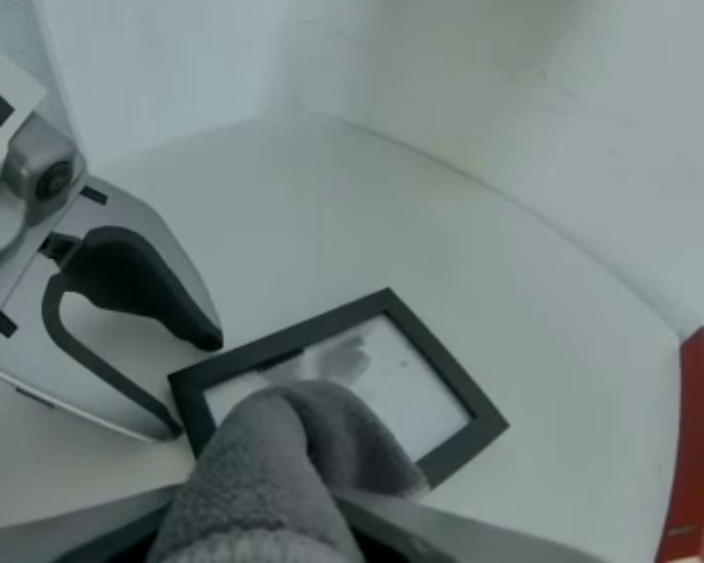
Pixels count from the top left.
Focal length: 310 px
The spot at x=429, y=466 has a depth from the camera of 0.14 meters.
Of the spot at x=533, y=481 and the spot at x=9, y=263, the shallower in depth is the spot at x=9, y=263.
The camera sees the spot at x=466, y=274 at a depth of 0.27 meters.
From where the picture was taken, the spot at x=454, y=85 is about 0.39 meters away.
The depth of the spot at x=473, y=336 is 0.22 meters.
